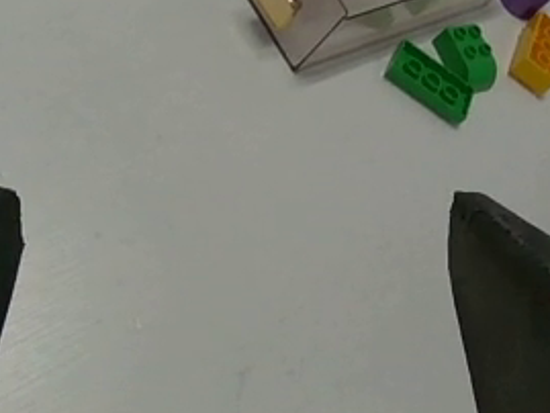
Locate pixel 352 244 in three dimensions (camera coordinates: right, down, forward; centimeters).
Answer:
(4.6, 2.2, 48.1)

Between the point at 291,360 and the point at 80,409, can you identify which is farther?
the point at 291,360

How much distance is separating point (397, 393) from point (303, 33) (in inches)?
8.59

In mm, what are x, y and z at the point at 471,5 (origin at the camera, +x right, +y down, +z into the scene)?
(153, -156, 615)

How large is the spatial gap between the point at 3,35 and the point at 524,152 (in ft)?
1.217

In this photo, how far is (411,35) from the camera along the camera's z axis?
0.585 meters

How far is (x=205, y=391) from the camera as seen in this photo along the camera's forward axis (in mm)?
403

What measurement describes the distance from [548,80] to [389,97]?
14.6cm

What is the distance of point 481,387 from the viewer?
0.431ft

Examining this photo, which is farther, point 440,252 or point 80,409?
point 440,252

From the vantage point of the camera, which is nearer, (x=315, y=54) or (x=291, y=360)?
(x=291, y=360)

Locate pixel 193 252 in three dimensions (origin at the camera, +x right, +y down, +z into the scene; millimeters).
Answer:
(-43, 24, 430)

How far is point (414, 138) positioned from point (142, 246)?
0.704 feet

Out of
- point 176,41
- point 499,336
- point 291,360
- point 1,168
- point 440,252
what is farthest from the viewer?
point 440,252

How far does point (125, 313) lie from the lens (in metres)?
0.399

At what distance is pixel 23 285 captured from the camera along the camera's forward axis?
14.98 inches

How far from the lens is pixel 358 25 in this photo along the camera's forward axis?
49.3cm

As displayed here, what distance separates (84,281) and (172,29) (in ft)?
0.559

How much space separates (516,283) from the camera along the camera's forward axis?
0.112m

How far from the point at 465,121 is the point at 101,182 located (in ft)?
0.907

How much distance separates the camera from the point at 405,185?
1.706ft

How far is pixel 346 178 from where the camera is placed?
0.499m

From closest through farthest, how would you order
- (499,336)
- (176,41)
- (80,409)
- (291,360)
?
(499,336) → (80,409) → (291,360) → (176,41)
